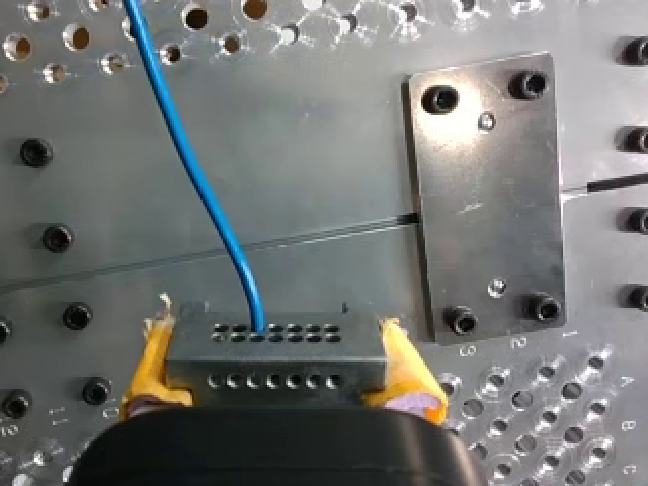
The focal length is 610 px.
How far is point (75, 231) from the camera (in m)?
0.220
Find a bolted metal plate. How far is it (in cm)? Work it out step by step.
Pixel: (489, 193)
Edge pixels: (478, 63), (496, 334)
Size in the image = sqrt((496 - 478)**2 + (334 - 63)**2) = 272 px
Real size ~ 9.8 cm
Depth = focal length * real size / size in the image = 610 * 9.8 / 272 = 22.0 cm
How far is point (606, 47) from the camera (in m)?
0.212
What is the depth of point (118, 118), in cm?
21.1
